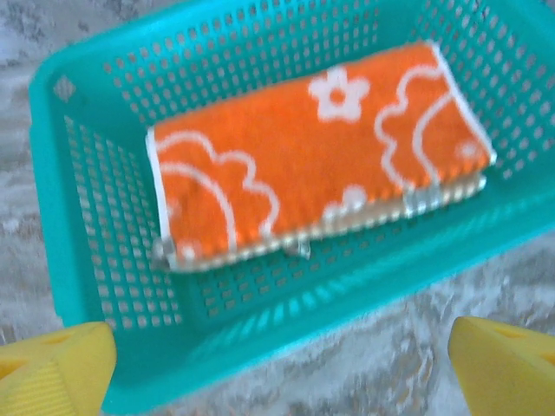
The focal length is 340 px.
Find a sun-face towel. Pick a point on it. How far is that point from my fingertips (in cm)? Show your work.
Where the fingertips would meet: pixel (282, 336), depth ≈ 9.3 cm
Sun-face towel: pixel (345, 147), depth ≈ 26.4 cm
Forward = object depth - fingertip depth = 26.4 - 9.3 = 17.1 cm
Right of the fingertips ≈ 5.1 cm
Down from the fingertips ≈ -8.3 cm
Distance = √(forward² + right² + down²) = √(17.1² + 5.1² + (-8.3)²) = 19.7 cm
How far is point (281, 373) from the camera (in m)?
0.26
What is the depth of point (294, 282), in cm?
27.7
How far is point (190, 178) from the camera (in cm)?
25.2
